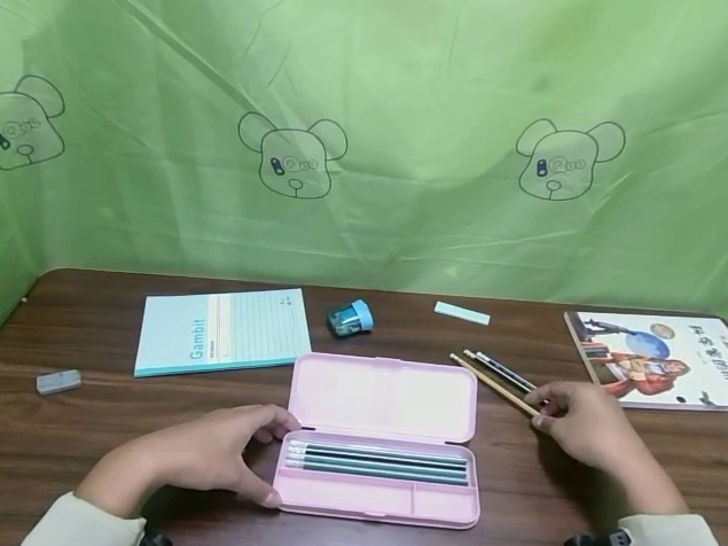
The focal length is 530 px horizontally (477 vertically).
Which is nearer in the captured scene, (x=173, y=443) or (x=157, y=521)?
(x=173, y=443)

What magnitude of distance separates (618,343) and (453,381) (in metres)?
0.276

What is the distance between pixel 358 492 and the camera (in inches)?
20.14

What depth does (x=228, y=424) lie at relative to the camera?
18.37 inches

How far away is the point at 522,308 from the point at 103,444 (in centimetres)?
58.5

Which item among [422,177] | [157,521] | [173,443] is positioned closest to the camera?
[173,443]

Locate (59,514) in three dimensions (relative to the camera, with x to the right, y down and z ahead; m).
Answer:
(-0.220, 0.193, 0.376)

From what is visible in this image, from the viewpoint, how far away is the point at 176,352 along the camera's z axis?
643mm

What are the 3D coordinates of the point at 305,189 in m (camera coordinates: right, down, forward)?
(-0.071, -0.111, 0.644)

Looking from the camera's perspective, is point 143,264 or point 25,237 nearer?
point 25,237

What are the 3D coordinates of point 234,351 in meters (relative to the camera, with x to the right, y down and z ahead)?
(-0.159, 0.107, 0.651)

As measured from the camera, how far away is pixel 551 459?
22.54 inches

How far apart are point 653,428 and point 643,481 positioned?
0.194m

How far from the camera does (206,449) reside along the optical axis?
1.451 feet

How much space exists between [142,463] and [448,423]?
12.10 inches

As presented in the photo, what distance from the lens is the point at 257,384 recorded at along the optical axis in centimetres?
62.1

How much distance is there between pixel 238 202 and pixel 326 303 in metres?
0.192

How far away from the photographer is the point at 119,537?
1.241 feet

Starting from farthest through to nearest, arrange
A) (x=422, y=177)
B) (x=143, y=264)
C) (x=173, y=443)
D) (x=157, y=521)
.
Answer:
1. (x=143, y=264)
2. (x=422, y=177)
3. (x=157, y=521)
4. (x=173, y=443)

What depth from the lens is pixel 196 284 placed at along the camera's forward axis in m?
0.766

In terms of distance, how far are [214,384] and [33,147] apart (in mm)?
373

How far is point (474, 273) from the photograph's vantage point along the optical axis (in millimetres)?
752

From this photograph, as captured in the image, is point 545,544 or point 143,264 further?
point 143,264
